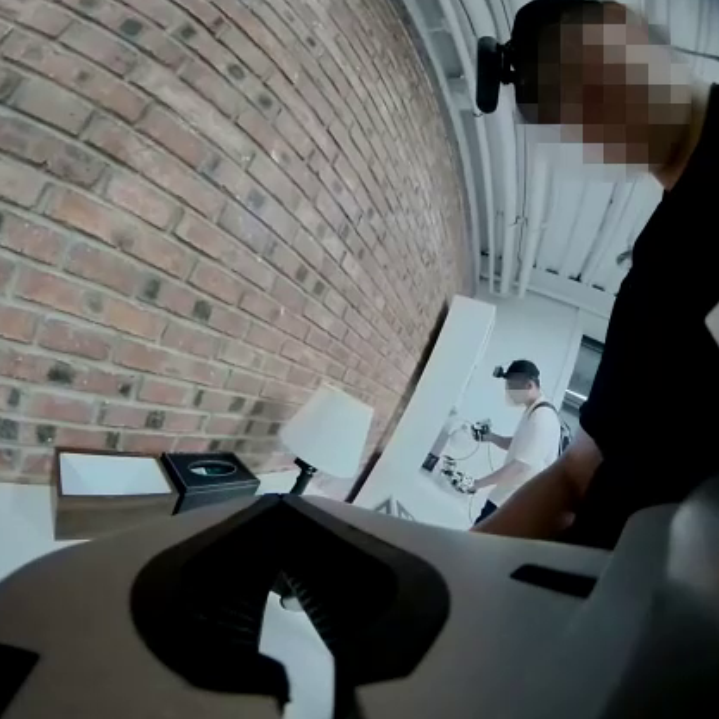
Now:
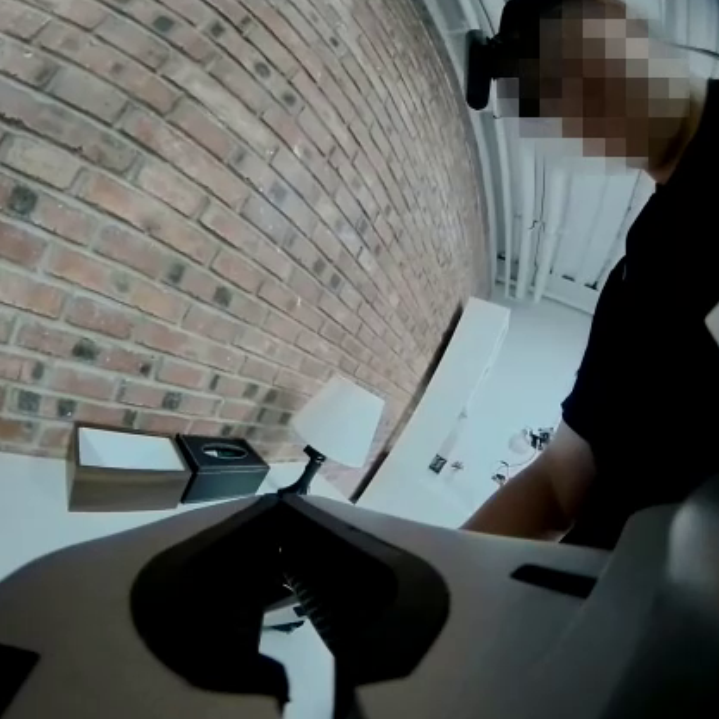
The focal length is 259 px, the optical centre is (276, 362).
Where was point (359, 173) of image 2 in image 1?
[340, 176]
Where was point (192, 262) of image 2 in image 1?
[168, 277]
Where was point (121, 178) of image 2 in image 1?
[89, 192]
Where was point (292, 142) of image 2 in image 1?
[269, 146]
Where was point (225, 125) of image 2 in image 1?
[197, 131]
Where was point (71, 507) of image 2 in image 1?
[57, 536]
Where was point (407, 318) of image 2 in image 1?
[394, 320]
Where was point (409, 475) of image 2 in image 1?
[402, 477]
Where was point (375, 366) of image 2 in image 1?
[362, 370]
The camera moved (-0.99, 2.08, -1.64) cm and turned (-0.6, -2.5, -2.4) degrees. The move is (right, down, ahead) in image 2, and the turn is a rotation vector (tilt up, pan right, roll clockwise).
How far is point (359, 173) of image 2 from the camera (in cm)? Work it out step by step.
In image 1: (340, 176)
Lens distortion: too large to triangulate
Depth: about 58.0 cm
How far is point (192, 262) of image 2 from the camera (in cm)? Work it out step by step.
In image 1: (168, 277)
Lens distortion: small
Corrected for the turn = (168, 277) rotated by (0.6, 2.5, 2.4) degrees = (184, 271)
Disparity in y = 271 - 262 = 9 px, too small to triangulate
Depth: about 43.7 cm
